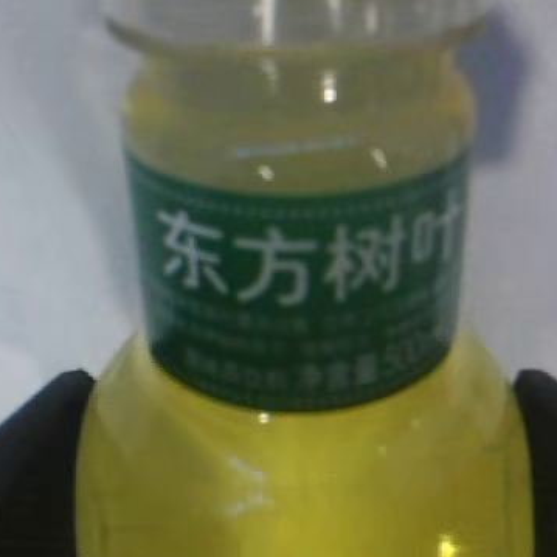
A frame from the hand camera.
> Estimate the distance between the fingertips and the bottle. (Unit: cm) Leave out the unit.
3.9
